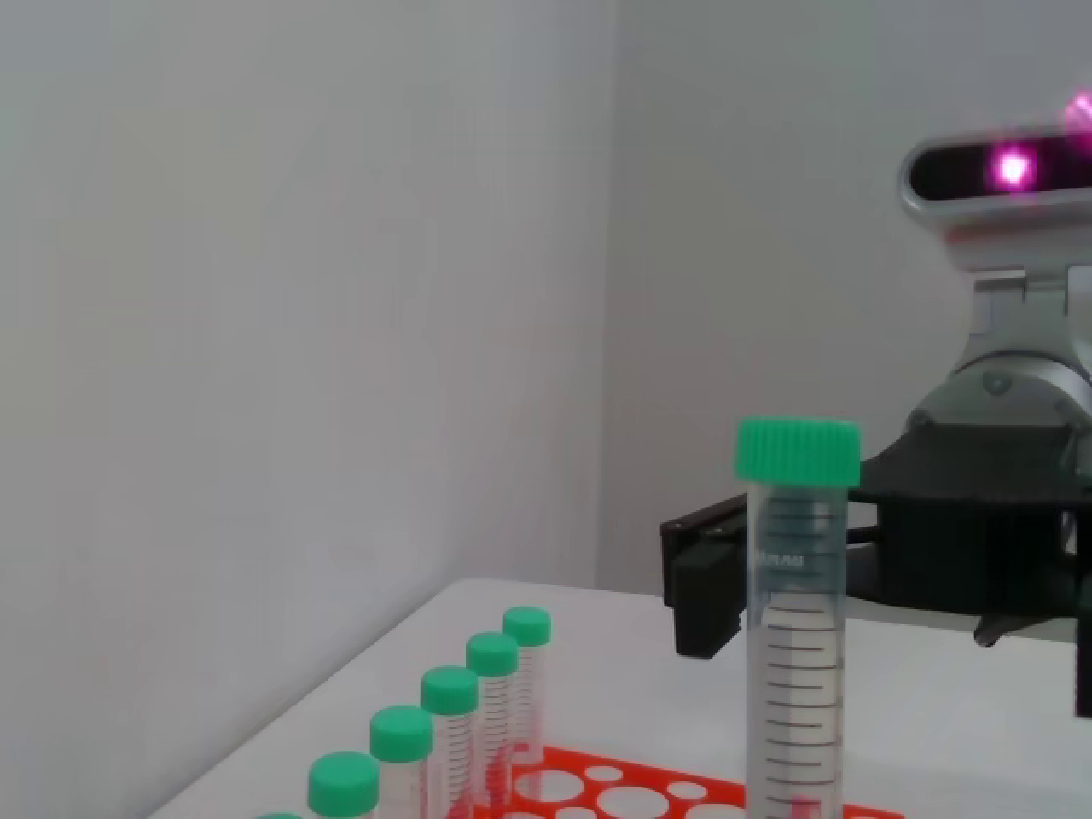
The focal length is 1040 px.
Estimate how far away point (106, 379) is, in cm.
48.2
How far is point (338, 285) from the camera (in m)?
0.65
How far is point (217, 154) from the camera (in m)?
0.54
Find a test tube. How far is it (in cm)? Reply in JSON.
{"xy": [400, 729], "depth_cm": 34.7}
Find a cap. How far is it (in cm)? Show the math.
Position in the image: (343, 784)
Opposite edges: (309, 784), (377, 784)
Size in the image = 377 − 309 = 68 px
Physical size ≈ 2.0 cm
Distance from the camera = focal length × physical size / size in the image = 1040 × 2.0 / 68 = 30.6 cm
